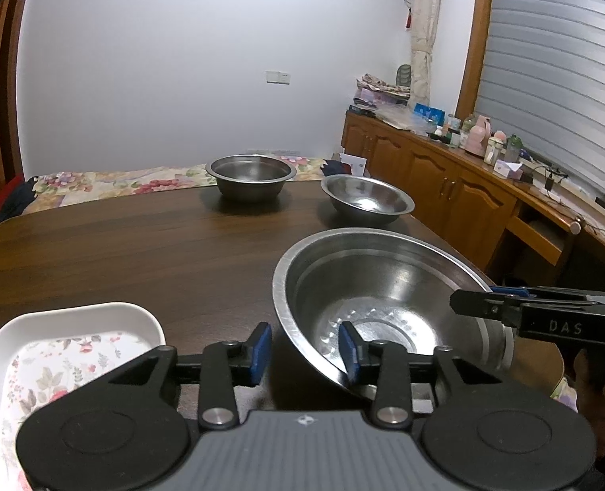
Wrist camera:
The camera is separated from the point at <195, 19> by 4.7 ft.
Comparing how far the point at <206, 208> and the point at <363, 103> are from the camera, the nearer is the point at <206, 208>.
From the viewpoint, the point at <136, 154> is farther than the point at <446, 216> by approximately 1.2 ft.
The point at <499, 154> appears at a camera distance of 4.2 ft.
